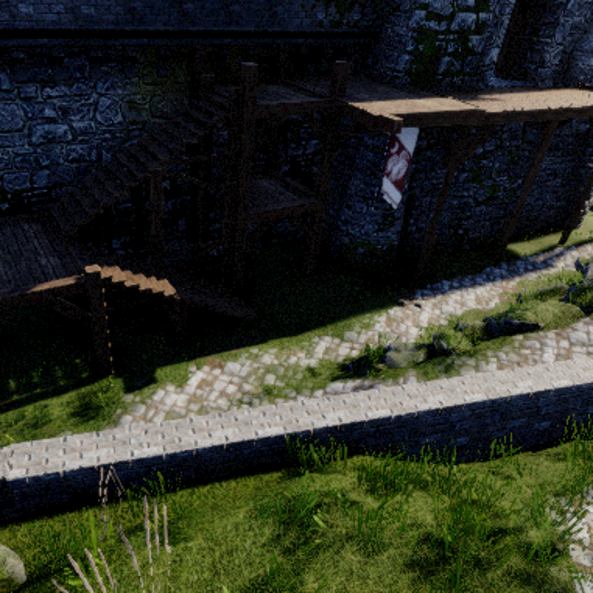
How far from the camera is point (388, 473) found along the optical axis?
5854 mm

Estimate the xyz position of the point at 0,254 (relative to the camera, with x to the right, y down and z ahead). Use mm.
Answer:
(-7190, -1012, 11368)

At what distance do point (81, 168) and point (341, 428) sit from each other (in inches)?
488

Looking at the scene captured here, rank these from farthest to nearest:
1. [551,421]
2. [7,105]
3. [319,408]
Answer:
1. [7,105]
2. [551,421]
3. [319,408]

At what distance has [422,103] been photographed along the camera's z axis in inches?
612

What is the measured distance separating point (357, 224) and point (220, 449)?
13.7 m

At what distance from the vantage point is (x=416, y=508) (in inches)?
220

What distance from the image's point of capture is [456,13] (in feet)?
55.9

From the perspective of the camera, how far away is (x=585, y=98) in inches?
763

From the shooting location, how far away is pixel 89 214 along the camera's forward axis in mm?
12236

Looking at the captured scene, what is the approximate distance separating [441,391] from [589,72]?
1940cm

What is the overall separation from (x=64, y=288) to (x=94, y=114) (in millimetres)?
6397

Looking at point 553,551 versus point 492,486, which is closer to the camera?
point 553,551

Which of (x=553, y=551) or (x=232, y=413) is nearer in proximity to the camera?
(x=553, y=551)

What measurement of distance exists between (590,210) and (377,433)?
26.6 m

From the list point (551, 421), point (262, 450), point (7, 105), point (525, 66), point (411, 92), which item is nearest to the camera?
point (262, 450)

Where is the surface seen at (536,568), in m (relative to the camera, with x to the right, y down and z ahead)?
(2.32, 2.69, 5.08)

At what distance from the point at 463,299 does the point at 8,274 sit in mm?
14211

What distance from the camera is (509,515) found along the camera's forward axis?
18.5 feet

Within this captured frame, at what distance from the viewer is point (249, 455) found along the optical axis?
6.13m

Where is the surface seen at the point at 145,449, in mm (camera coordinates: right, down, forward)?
(-1790, 1792, 5596)

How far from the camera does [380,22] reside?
18.1 m

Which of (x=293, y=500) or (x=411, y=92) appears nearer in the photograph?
(x=293, y=500)
